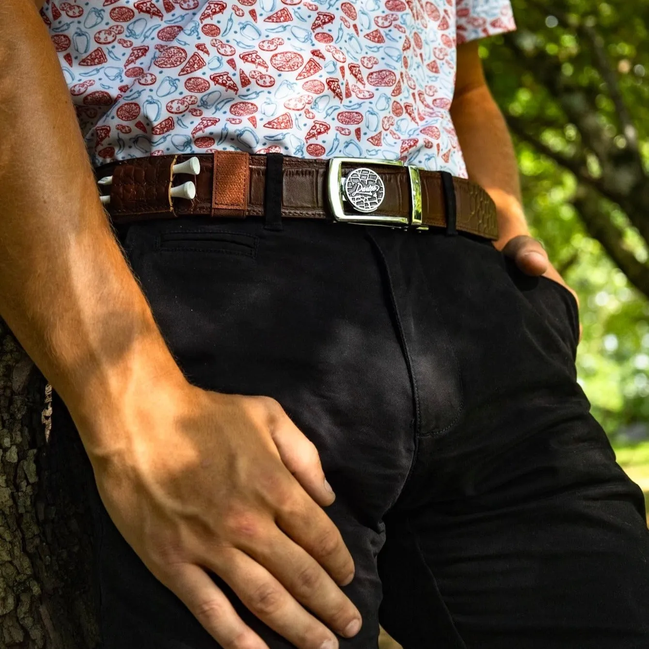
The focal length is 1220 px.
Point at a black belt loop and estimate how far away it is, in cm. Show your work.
Pixel: (273, 191)
Opposite edges: (273, 229), (275, 153)
Apparent size = sqrt((275 - 273)^2 + (229 - 153)^2) = 76 px
Physical size ≈ 4.6 cm
Distance from the camera = focal length * physical size / apparent size = 1220 * 4.6 / 76 = 73.8 cm
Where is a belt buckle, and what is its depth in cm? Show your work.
Pixel: (368, 193)
Opposite edges: (326, 180), (420, 208)
Apparent size = sqrt((420 - 326)^2 + (208 - 180)^2) = 98 px
Physical size ≈ 6.0 cm
Distance from the camera = focal length * physical size / apparent size = 1220 * 6.0 / 98 = 74.7 cm
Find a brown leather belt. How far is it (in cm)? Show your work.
Pixel: (299, 190)
Opposite edges: (98, 177), (494, 206)
Apparent size = sqrt((494 - 98)^2 + (206 - 177)^2) = 397 px
Physical size ≈ 24.3 cm
Distance from the camera = focal length * physical size / apparent size = 1220 * 24.3 / 397 = 74.7 cm
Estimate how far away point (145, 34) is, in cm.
76.9
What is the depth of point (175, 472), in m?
0.657
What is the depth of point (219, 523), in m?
0.658
